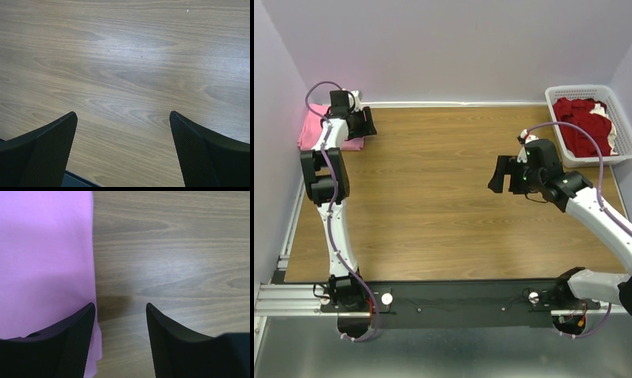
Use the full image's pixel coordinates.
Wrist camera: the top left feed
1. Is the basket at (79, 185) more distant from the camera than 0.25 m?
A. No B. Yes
B
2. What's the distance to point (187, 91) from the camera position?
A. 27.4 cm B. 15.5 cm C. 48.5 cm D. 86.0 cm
A
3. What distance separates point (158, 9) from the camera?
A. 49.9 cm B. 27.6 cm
B
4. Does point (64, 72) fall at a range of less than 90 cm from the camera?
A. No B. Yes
B
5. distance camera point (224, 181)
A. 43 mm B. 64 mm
B
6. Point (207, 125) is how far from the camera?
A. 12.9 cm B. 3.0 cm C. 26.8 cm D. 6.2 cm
C
